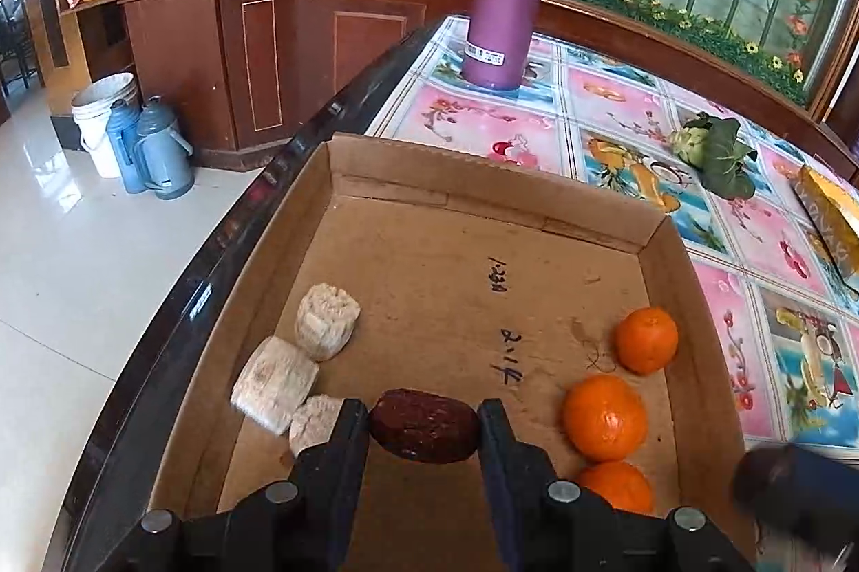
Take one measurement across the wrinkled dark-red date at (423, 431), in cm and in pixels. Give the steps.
Actual size ≈ 1.9 cm
Edge pixels: (417, 461), (431, 394)
Apparent size = √((431 - 417)² + (461 - 394)²) = 68 px
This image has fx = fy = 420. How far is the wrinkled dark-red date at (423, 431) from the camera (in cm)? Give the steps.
Distance from the camera = focal length · actual size / apparent size = 420 · 1.9 / 68 = 11.7 cm
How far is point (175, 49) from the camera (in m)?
1.030
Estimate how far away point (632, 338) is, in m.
0.175
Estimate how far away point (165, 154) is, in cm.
117.3
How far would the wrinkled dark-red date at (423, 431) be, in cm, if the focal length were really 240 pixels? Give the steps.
Distance from the camera = focal length · actual size / apparent size = 240 · 1.9 / 68 = 6.7 cm
